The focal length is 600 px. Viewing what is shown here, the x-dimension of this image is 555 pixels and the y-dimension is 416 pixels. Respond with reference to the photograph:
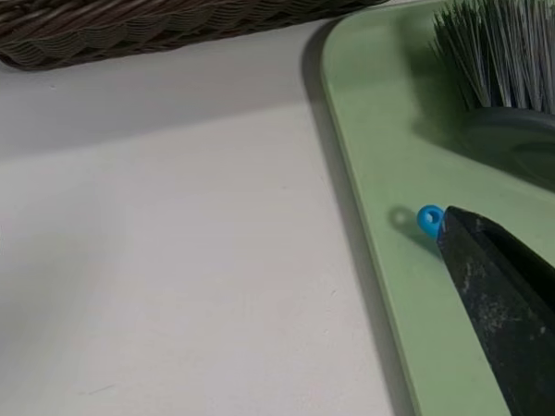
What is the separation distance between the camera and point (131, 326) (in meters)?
0.29

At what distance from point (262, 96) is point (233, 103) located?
0.66 inches

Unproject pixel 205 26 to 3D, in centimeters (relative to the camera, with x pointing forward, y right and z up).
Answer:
(32.2, -3.9, 9.7)

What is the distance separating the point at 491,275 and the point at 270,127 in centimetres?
23.7

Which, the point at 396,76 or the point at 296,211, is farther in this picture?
the point at 396,76

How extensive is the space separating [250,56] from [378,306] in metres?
0.16

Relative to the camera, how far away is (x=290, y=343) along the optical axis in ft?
1.00

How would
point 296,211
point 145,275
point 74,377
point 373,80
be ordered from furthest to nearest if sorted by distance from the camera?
point 373,80 > point 296,211 > point 145,275 > point 74,377

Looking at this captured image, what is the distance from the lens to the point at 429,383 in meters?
0.31

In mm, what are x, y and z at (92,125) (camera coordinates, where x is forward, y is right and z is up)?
(321, -102, 46)

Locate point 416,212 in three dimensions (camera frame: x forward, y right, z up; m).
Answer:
(0.335, 0.072, -0.003)

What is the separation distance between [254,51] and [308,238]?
11.4cm

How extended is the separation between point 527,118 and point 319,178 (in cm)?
10.2

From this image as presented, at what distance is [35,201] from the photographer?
30.3cm

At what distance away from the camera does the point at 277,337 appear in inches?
11.96

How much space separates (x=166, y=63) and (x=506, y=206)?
20.2 cm

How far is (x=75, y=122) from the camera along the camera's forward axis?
1.049 feet

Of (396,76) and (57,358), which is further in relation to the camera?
(396,76)

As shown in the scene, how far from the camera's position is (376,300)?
0.32 metres

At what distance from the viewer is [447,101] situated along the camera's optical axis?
1.177 ft

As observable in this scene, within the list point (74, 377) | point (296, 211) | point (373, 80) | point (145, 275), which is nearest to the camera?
point (74, 377)

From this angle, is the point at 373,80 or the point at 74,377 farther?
the point at 373,80

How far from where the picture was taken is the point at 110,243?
0.994 ft
